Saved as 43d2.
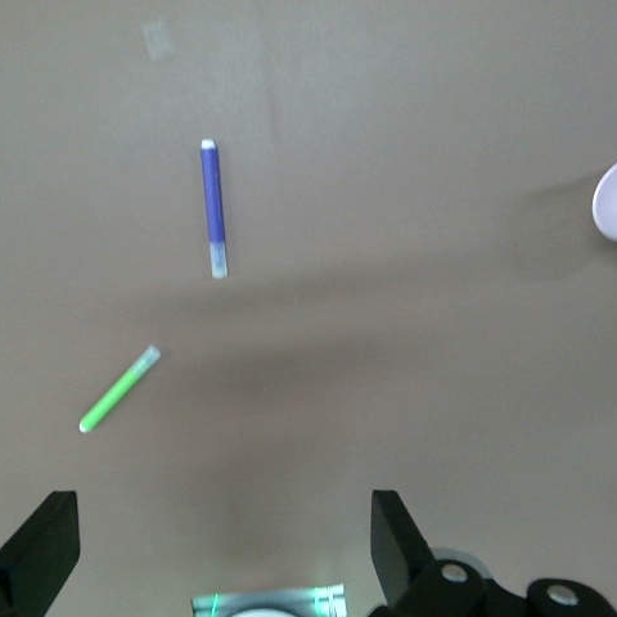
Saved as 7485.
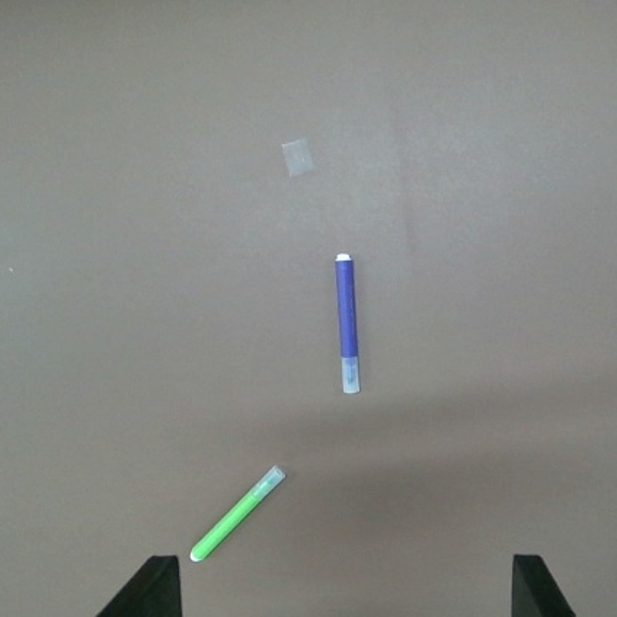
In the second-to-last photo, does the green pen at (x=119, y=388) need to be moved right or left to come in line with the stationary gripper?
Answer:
Right
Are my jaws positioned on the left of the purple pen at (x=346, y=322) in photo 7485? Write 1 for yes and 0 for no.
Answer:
0
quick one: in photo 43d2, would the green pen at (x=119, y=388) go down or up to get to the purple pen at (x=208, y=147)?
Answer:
Up
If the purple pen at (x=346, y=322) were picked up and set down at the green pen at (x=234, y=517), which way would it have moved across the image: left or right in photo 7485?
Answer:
Left
